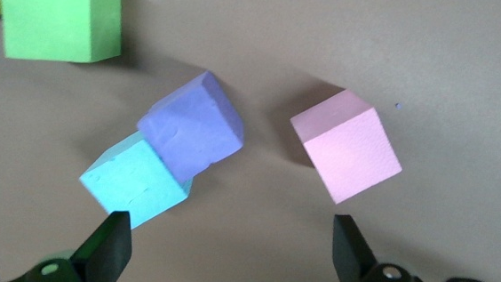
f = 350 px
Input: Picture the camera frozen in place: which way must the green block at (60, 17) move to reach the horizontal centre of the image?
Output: right
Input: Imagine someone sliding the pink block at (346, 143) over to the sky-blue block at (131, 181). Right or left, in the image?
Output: left
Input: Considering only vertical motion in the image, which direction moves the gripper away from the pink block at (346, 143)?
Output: down
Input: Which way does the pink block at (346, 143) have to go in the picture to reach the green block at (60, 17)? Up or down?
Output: up
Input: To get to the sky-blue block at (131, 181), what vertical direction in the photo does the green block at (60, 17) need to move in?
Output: down
